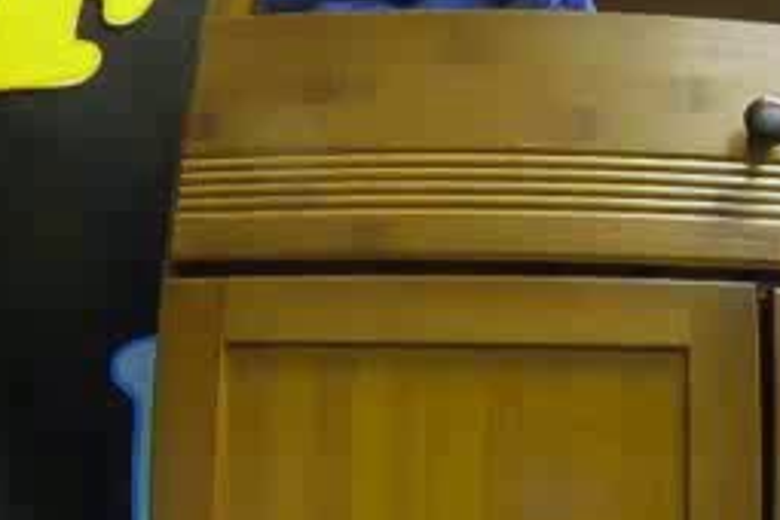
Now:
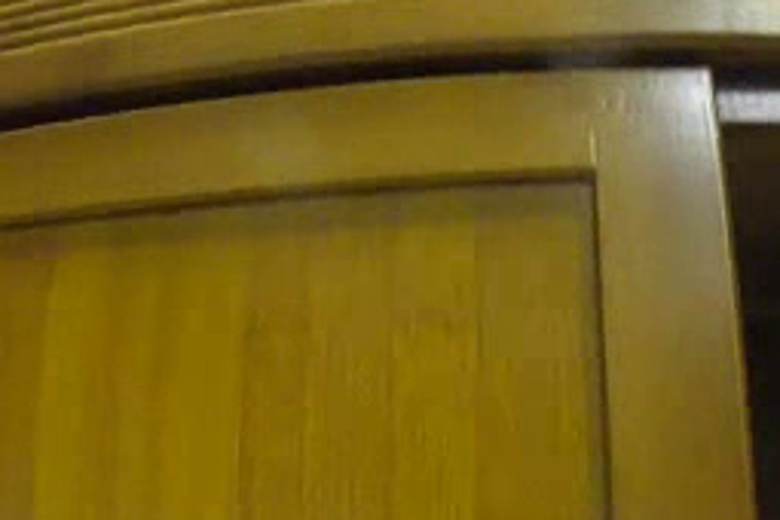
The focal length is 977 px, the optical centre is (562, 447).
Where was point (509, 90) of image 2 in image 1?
[639, 288]
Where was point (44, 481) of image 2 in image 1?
[355, 516]
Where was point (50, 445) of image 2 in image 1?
[359, 494]
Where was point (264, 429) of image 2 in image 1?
[498, 492]
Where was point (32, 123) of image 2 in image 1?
[316, 271]
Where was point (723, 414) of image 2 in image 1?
[751, 495]
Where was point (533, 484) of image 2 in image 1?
out of view
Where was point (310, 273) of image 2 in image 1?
[525, 401]
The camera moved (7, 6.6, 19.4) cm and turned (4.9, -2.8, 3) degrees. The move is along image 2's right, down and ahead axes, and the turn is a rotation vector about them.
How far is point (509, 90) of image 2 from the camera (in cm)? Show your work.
Same point in image 1: (639, 288)
Lens distortion: too large to triangulate
Depth ≈ 25.1 cm
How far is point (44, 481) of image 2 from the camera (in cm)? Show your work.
Same point in image 1: (355, 516)
Lens distortion: too large to triangulate
Depth ≈ 23.6 cm
